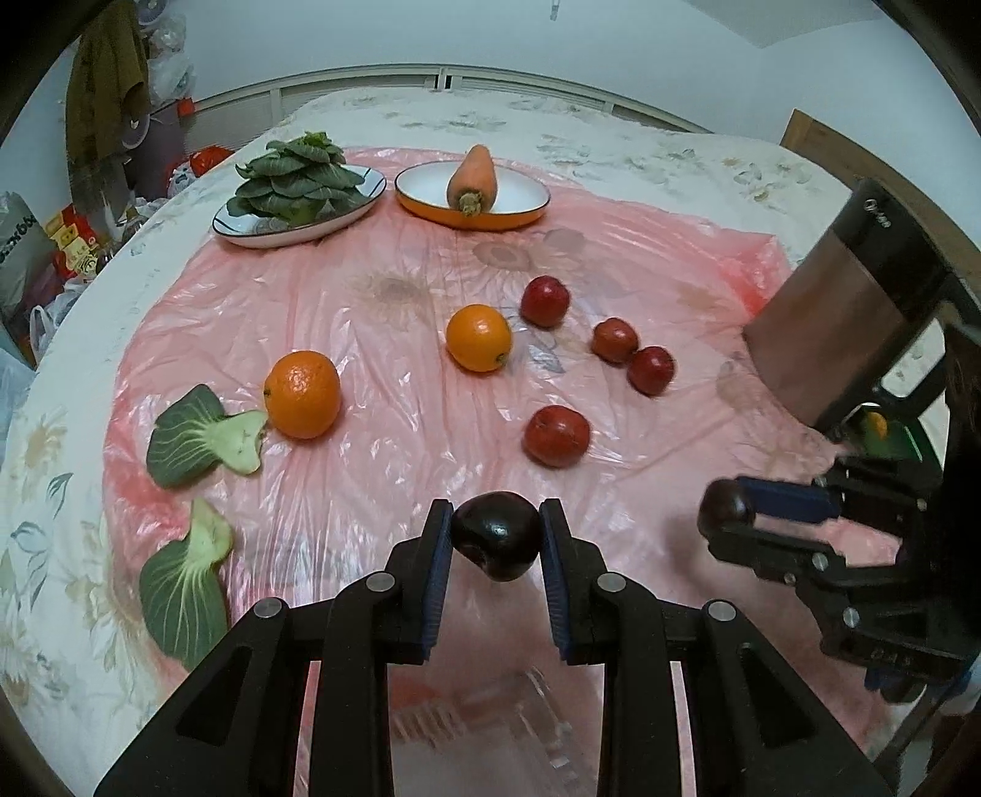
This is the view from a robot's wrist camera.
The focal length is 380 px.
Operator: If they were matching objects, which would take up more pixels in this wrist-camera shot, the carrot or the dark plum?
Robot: the dark plum
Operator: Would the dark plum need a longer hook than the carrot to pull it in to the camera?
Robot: no
